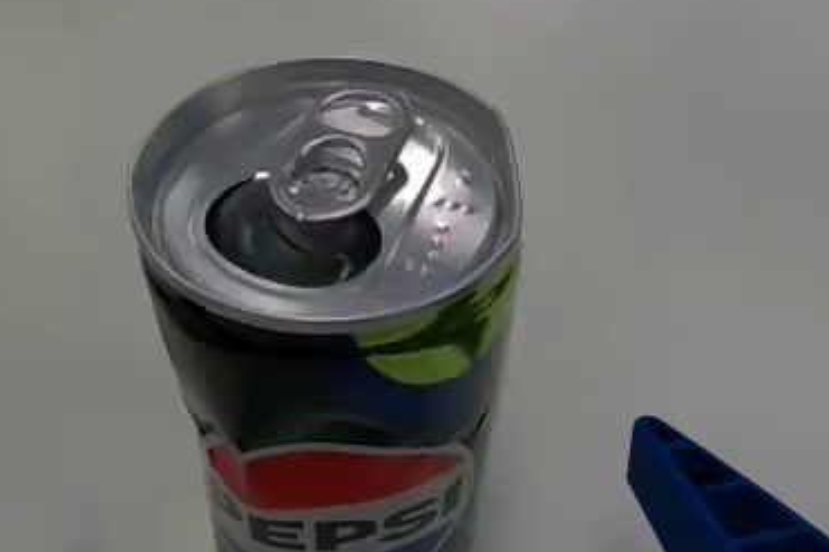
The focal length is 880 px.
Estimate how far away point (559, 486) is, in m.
0.191
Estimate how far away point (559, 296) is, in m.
0.231
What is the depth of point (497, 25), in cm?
32.7
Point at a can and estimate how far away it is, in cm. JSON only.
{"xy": [334, 378], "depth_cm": 10.5}
